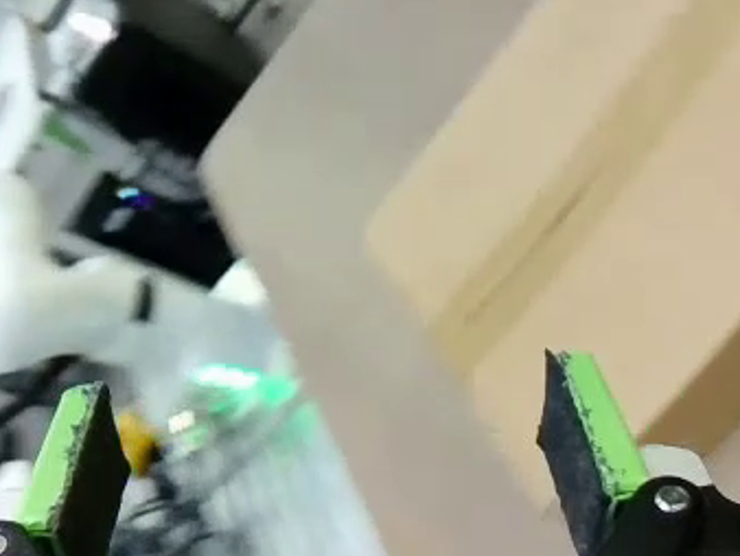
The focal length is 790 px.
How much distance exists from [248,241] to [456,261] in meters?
0.383

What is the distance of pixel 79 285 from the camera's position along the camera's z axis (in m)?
0.761

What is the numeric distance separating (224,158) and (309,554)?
0.459m

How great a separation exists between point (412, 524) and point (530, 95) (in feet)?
1.034

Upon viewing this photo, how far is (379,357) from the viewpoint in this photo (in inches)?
25.59

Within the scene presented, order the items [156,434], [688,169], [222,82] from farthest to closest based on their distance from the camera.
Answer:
[222,82] → [156,434] → [688,169]

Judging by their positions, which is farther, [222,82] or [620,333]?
[222,82]

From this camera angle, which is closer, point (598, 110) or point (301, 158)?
point (598, 110)

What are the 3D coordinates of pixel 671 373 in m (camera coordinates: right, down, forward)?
(0.147, 0.048, 0.372)

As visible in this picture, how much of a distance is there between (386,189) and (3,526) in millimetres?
621

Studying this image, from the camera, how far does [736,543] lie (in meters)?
0.099

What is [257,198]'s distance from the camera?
0.845m

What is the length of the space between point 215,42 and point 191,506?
1.477 metres

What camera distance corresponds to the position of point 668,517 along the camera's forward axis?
0.326 feet

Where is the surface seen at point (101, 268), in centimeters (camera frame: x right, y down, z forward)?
(-28.0, -0.8, 80.5)

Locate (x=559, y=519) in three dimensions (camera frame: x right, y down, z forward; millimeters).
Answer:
(124, 158, 496)

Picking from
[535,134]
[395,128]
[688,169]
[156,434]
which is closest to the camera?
[688,169]

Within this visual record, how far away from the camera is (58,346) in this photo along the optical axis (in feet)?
2.447

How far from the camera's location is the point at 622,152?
43.1 cm

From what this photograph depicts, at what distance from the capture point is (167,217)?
2.174 meters

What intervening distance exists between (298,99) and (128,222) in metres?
1.406

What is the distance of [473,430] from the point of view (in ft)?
1.859

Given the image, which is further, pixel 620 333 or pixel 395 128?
pixel 395 128
